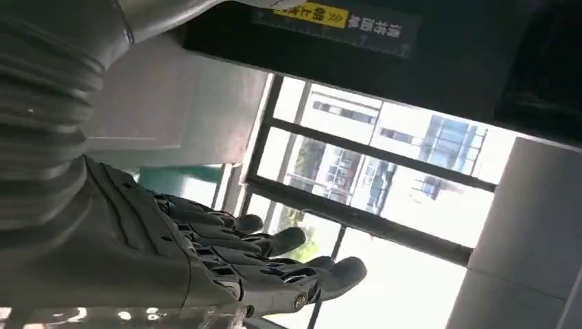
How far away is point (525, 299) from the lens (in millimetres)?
1671

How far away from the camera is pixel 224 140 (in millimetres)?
616

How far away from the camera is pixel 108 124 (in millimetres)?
325

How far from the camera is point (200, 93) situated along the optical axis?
0.47 meters

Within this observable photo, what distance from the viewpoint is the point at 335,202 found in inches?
88.03

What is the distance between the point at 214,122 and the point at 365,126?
1784 mm

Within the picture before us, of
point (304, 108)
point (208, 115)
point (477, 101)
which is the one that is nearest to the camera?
point (477, 101)

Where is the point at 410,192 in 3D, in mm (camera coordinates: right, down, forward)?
(838, 180, 2100)

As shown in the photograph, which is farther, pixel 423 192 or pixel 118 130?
pixel 423 192

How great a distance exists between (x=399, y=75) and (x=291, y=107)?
1.96m

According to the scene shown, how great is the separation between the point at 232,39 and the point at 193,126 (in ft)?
0.55

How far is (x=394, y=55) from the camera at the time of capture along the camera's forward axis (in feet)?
1.09

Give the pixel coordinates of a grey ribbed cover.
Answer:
[42, 103]

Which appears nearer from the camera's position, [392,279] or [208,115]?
[208,115]

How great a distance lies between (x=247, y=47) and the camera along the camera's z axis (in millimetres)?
377

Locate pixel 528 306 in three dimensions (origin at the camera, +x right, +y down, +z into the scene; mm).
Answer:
(1340, 790, 1668)

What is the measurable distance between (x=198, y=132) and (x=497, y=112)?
42.5cm

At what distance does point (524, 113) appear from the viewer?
0.30m
